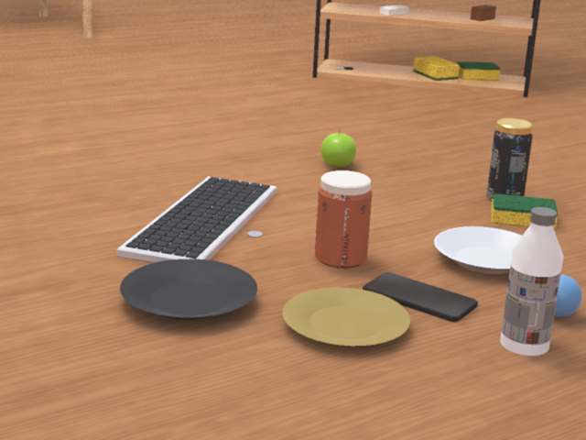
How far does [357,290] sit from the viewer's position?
1335 millimetres

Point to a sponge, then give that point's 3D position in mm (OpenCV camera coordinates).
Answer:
[517,209], at (371, -17, 1620)

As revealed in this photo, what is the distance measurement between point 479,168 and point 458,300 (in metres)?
0.63

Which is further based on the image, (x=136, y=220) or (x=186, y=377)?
(x=136, y=220)

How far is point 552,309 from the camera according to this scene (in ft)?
3.95

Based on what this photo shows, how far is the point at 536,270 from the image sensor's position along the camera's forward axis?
1.18 m

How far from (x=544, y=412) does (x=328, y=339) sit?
27.0 cm

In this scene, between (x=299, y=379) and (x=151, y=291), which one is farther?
(x=151, y=291)

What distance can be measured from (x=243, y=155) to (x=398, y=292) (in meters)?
0.66

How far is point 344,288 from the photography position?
1339 mm

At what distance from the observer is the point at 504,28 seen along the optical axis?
243.4 centimetres

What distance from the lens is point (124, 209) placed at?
1620 mm

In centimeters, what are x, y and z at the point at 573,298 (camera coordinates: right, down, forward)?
(36.9, 10.3, 128.9)

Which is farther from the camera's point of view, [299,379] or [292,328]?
[292,328]

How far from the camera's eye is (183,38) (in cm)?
297.9

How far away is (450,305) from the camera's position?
131.8 cm

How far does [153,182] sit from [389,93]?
887 mm

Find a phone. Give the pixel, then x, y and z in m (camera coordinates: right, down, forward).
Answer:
(422, 296), at (0.177, 0.105, 1.341)

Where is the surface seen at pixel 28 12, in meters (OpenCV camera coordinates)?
(-0.884, -0.694, 3.283)
